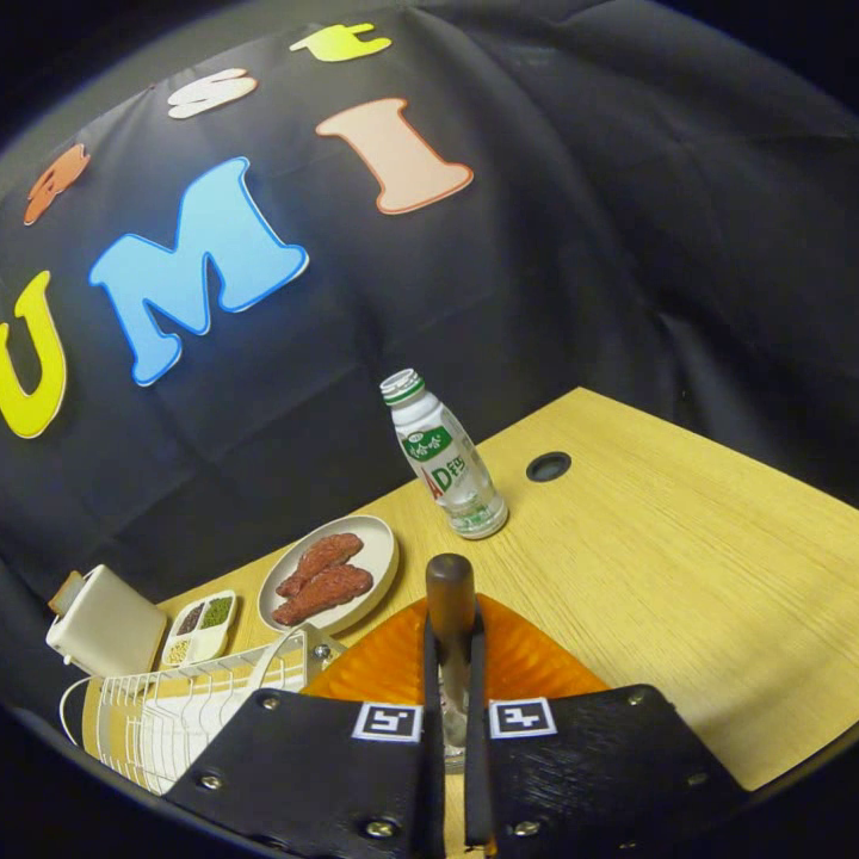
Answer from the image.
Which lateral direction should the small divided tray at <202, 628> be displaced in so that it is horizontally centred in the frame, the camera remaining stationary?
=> Right
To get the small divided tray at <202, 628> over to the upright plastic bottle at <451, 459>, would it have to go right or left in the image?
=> Right
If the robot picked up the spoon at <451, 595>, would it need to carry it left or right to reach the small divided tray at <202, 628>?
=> Left
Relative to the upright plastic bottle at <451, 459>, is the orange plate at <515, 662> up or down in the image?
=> Down
